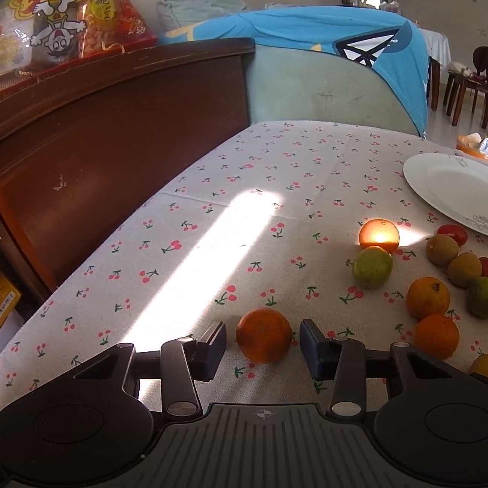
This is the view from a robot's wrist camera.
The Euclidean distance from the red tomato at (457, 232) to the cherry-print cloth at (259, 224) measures 18.3 centimetres.
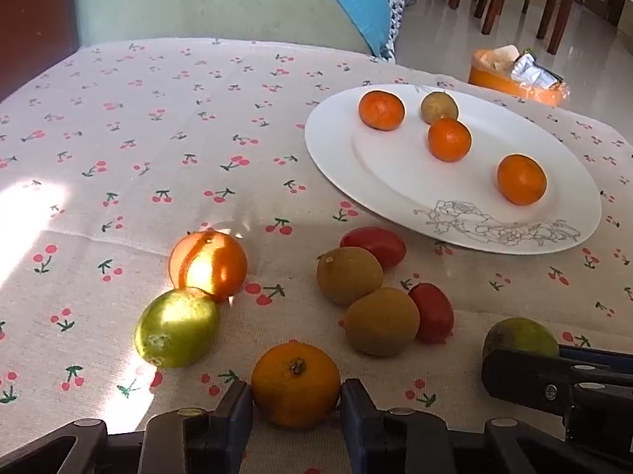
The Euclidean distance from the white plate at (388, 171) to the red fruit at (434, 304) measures 11.7 centimetres.
